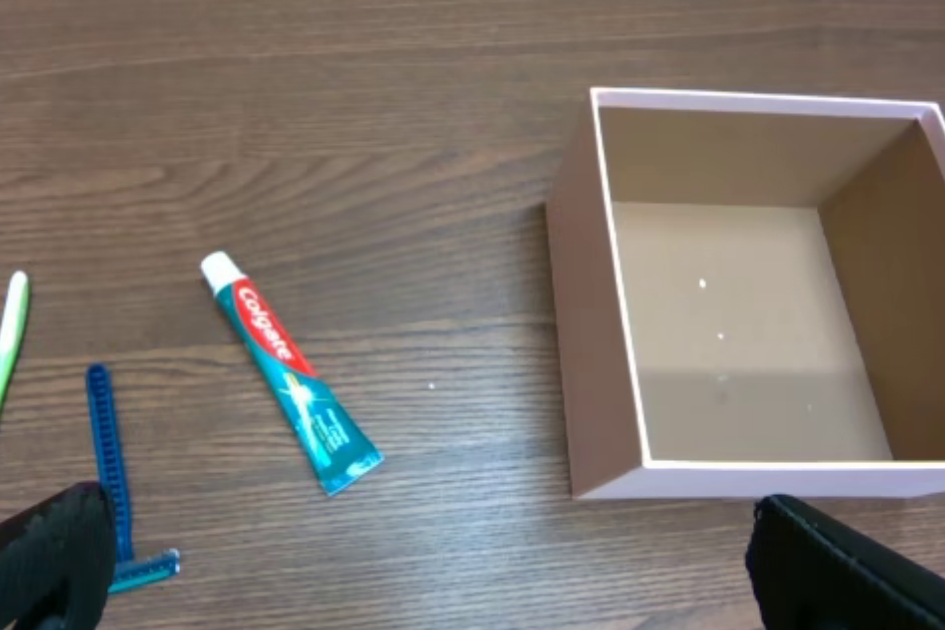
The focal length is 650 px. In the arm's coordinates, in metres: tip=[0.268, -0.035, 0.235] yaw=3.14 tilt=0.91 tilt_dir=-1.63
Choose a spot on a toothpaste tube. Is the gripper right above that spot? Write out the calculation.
Toothpaste tube: pixel (343, 455)
Going straight down, the gripper lands at: (393, 575)
Gap right in the picture ~ -0.027 m
Gap up in the picture ~ 0.055 m
Picture right, in the arm's axes = (cos(yaw), sin(yaw)) = (cos(3.14), sin(3.14)) = (-1.000, 0.002)
Picture up, in the arm's axes = (-sin(yaw), cos(yaw)) = (-0.002, -1.000)
Move = gap right * picture right + gap up * picture up = -0.027 * (-1.000, 0.002) + 0.055 * (-0.002, -1.000) = (0.027, -0.055) m
Target = tip + move = (0.268, -0.035) + (0.027, -0.055) = (0.295, -0.090) m
Length of the move = sqrt(0.027**2 + (-0.055)**2) = 0.061 m
Lined up (within 0.02 m)? 0.061 >= 0.02, so no
